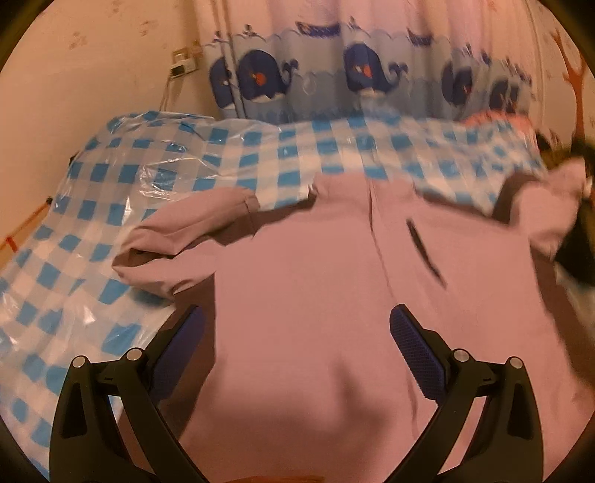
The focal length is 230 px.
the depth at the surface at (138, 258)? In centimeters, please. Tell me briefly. About 27.3 cm from the camera.
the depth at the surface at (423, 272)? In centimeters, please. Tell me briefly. About 23.4 cm from the camera.
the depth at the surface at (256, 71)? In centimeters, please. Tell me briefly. About 66.4 cm from the camera.
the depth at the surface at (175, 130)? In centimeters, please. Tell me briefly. About 54.2 cm from the camera.
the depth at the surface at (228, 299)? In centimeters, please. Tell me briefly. About 23.3 cm from the camera.
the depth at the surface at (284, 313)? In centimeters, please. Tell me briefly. About 21.8 cm from the camera.
